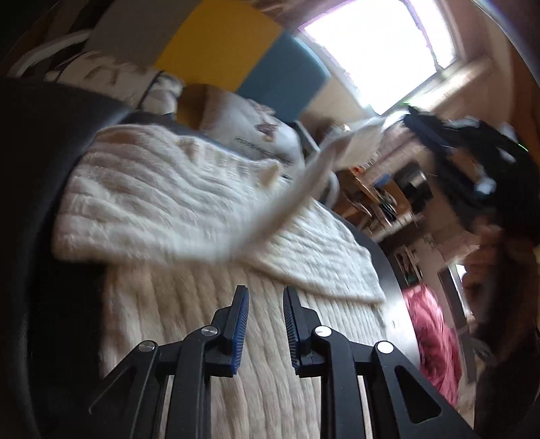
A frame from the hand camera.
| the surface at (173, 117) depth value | 506 millimetres |
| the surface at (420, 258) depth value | 2234 millimetres |
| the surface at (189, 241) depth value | 144 millimetres |
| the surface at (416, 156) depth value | 1777 millimetres |
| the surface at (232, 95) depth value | 682 millimetres |
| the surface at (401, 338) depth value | 409 millimetres |
